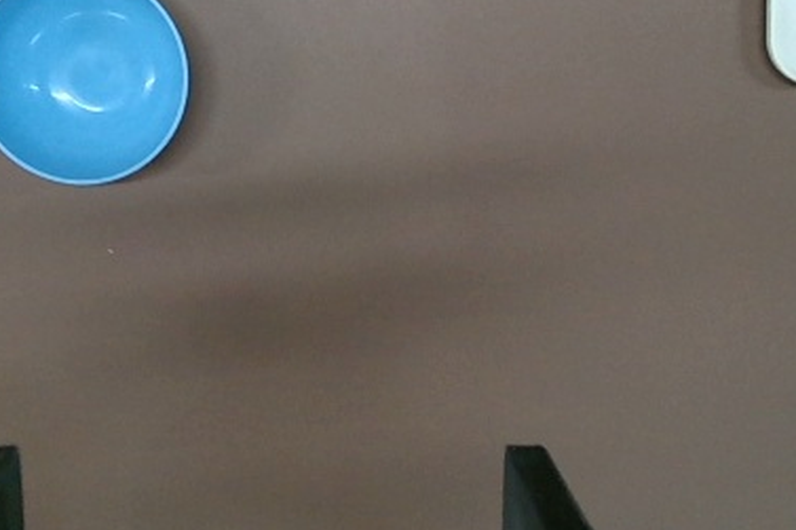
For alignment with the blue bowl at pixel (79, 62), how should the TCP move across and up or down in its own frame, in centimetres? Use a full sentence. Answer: The alignment correction needed for the blue bowl at pixel (79, 62) in gripper coordinates is 14.7 centimetres left and 9.0 centimetres up.
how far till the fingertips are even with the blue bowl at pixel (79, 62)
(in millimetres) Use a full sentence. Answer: The forward distance from the fingertips along the tool axis to the blue bowl at pixel (79, 62) is 381 millimetres.
